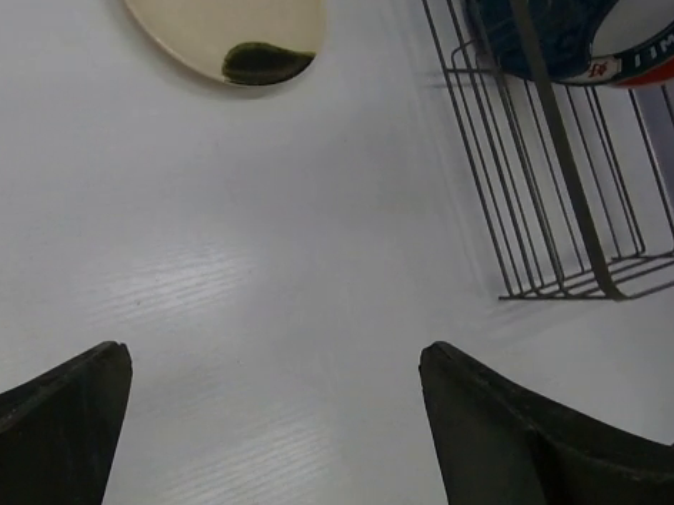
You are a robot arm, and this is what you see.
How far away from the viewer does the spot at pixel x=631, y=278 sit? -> 21 inches.
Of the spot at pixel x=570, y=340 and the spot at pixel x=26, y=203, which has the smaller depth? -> The spot at pixel x=26, y=203.
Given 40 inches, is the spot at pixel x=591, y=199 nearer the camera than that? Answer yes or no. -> Yes.
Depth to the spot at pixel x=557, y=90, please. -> 23 inches.
